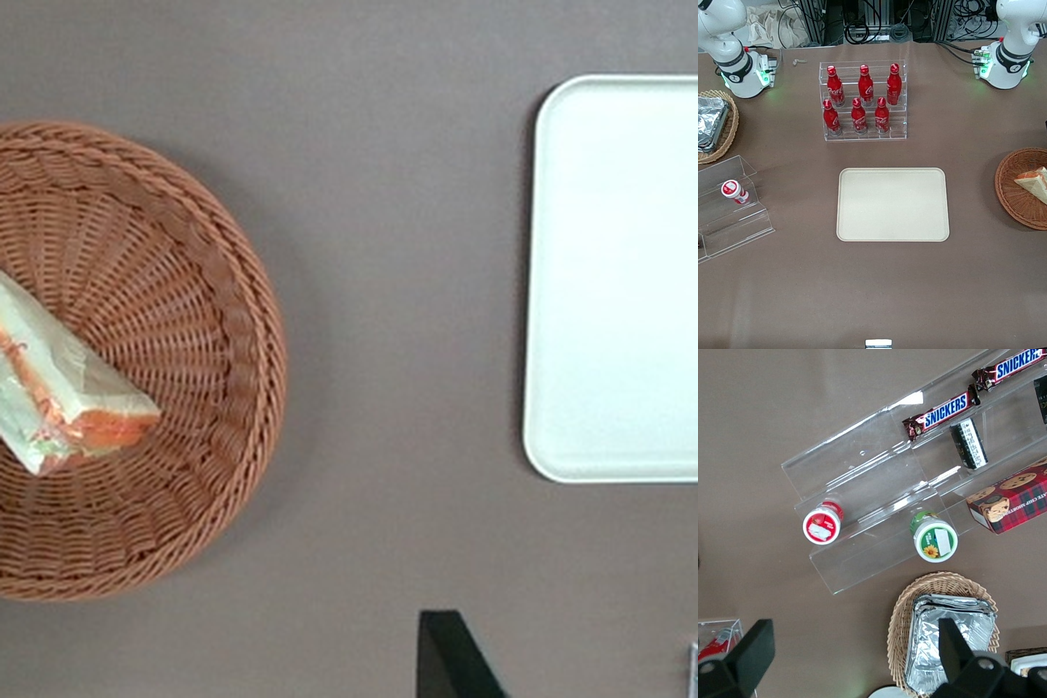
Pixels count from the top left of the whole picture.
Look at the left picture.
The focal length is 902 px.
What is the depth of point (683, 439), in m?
0.606
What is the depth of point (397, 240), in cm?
58.7
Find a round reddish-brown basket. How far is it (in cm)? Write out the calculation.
Position in the image: (198, 476)
Opposite edges: (40, 124), (40, 599)
Span in the image = 599 − 124 = 475 px
Actual span ≈ 29.3 cm
Depth = focal length × actual span / span in the image = 902 × 29.3 / 475 = 55.6 cm
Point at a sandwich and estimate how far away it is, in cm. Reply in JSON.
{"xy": [42, 367], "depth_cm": 48.7}
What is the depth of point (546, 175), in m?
0.578
